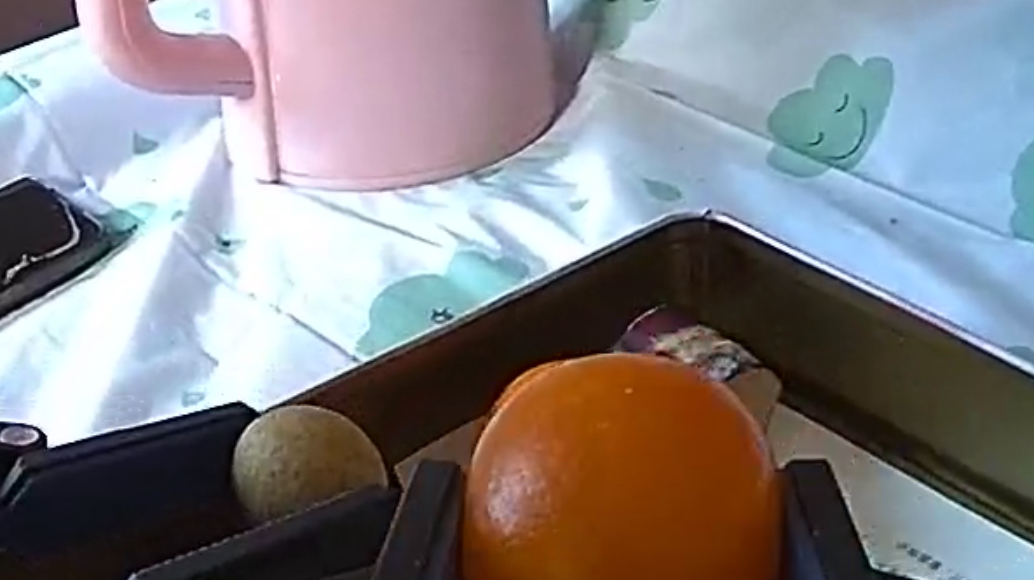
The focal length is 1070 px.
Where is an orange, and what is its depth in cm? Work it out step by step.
Pixel: (623, 497)
Endpoints: (463, 523), (778, 535)
Span in pixels = sqrt((778 - 463)^2 + (535 - 523)^2) = 315 px
Actual span ≈ 3.2 cm
Depth = focal length * actual span / span in pixels = 1070 * 3.2 / 315 = 10.9 cm
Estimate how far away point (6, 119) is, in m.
0.39
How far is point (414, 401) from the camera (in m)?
0.23
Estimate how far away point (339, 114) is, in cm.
37.6
